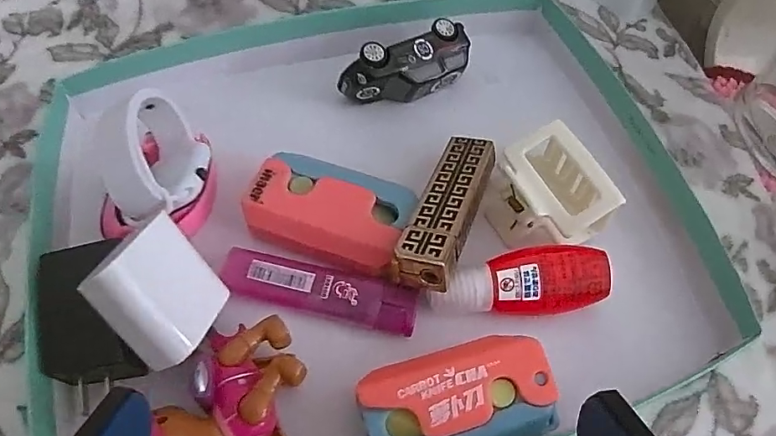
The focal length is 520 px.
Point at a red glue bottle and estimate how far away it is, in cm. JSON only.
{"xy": [549, 279], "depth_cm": 19.2}
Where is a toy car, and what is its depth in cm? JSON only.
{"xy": [404, 71], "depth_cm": 24.2}
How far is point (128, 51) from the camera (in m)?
0.29
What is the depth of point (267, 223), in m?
0.21
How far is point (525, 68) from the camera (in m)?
0.28
